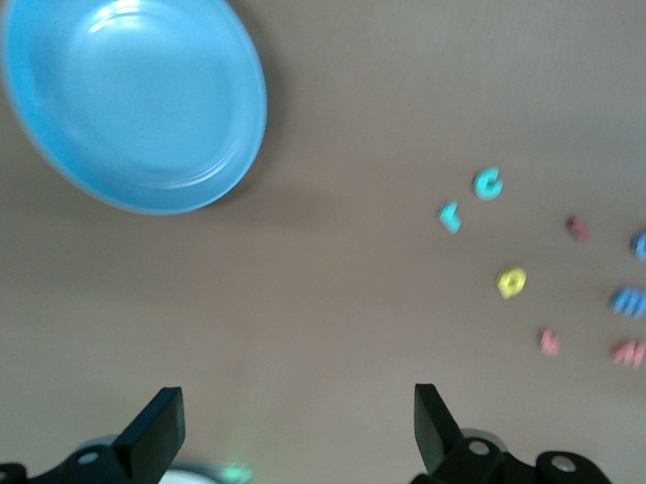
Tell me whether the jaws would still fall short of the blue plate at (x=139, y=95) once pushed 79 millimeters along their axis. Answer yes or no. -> Yes.
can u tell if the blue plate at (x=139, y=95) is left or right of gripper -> Left.
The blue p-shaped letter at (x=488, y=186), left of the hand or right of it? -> Right.
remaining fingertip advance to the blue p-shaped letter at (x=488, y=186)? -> Roughly 214 millimeters.
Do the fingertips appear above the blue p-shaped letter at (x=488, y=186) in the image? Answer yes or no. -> No.
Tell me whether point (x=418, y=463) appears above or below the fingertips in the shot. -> Below.
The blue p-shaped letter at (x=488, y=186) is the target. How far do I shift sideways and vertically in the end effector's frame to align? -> 163 millimeters to the right / 101 millimeters up.
